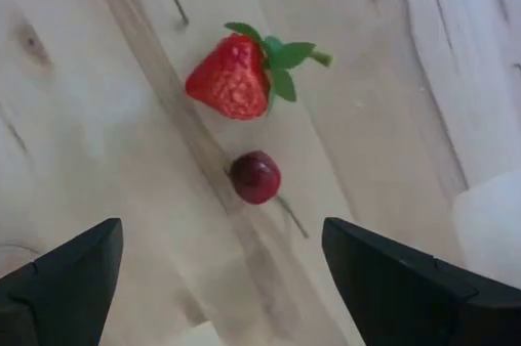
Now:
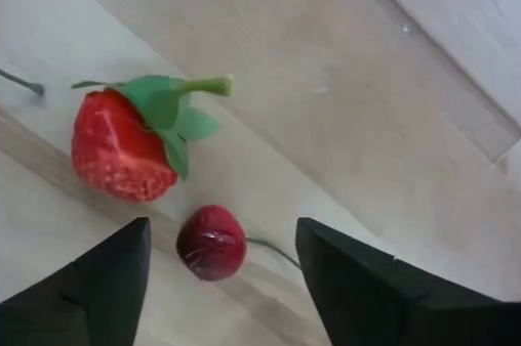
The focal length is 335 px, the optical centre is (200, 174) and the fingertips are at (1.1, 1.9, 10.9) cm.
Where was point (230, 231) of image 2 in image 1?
[274, 169]
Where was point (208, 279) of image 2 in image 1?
[244, 199]
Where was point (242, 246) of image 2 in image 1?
[278, 183]
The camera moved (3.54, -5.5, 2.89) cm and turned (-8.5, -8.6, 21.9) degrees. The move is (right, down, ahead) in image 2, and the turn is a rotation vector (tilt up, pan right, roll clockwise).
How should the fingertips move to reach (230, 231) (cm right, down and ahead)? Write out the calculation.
Same point in image 1: (274, 169)
Lens distortion: small
Corrected for the turn = (274, 169) rotated by (8.5, 8.6, -21.9) degrees = (312, 79)
Shift in y = 79 − 231 = -152 px
Pixels from centre = 79 − 174 = -95 px
Depth = (focal length × move down − pixels from centre × move ahead) ÷ shift = (335 × (-5.5) − (-95) × 2.89) ÷ (-152) = (-1842.5 − (-274.55)) ÷ (-152) = -1567.95 ÷ (-152) = 10.3 cm
Right of the camera = (x − centre x) × depth ÷ focal length = (230 − 200) × 10.3 ÷ 335 = 0.9 cm
Down from the camera = (y − centre y) × depth ÷ focal length = (231 − 174) × 10.3 ÷ 335 = 1.8 cm
Offset = (right, down, depth) − fingertips = (0.9, 1.8, 10.3) − (1.1, 1.9, 10.9) = (-0.2, -0.1, -0.6) cm
Between the fingers? yes
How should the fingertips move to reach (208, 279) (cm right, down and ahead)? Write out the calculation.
Same point in image 1: (244, 199)
Lens distortion: small
Corrected for the turn = (244, 199) rotated by (8.5, 8.6, -21.9) degrees = (293, 122)
Shift in y = 122 − 279 = -157 px
Pixels from centre = 122 − 174 = -52 px
Depth = (focal length × move down − pixels from centre × move ahead) ÷ shift = (335 × (-5.5) − (-52) × 2.89) ÷ (-157) = (-1842.5 − (-150.28)) ÷ (-157) = -1692.22 ÷ (-157) = 10.8 cm
Right of the camera = (x − centre x) × depth ÷ focal length = (208 − 200) × 10.8 ÷ 335 = 0.3 cm
Down from the camera = (y − centre y) × depth ÷ focal length = (279 − 174) × 10.8 ÷ 335 = 3.4 cm
Offset = (right, down, depth) − fingertips = (0.3, 3.4, 10.8) − (1.1, 1.9, 10.9) = (-0.8, 1.5, -0.1) cm
Between the fingers? maybe
